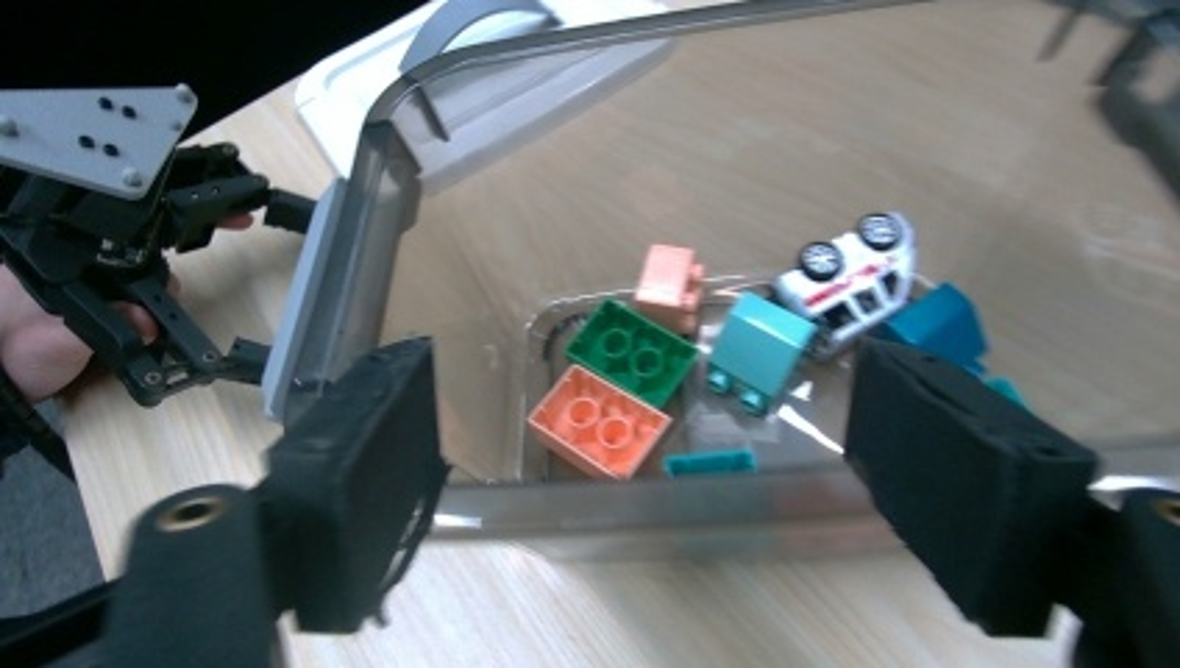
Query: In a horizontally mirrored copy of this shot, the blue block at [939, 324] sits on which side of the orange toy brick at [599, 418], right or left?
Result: left
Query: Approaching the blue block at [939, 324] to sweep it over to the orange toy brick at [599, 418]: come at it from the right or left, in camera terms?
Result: right
